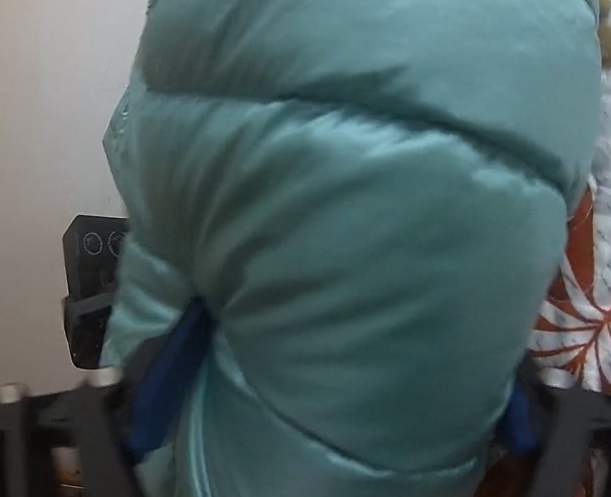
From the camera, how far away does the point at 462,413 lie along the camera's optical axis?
0.070 meters

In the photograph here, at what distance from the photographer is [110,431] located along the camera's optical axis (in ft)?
0.231

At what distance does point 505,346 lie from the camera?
0.214 feet

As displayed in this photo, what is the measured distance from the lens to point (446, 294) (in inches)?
2.40

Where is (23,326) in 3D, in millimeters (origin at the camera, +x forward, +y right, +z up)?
(608, -593, -181)

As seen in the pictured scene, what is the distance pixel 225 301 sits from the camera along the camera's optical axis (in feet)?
0.286

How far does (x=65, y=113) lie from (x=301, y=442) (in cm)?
87.4

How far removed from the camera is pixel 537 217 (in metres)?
0.057

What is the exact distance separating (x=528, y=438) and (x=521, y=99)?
7.3 centimetres

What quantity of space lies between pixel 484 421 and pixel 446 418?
0.013 m

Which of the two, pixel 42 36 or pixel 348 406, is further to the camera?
pixel 42 36

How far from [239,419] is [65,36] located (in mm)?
986

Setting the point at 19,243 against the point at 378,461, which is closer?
the point at 378,461

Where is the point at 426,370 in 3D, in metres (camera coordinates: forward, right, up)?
(0.066, 0.023, -0.024)

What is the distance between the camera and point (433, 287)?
0.061 m

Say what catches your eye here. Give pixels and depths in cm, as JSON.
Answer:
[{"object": "puffy teal jacket", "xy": [350, 150], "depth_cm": 5.7}]

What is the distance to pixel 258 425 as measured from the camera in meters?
0.084
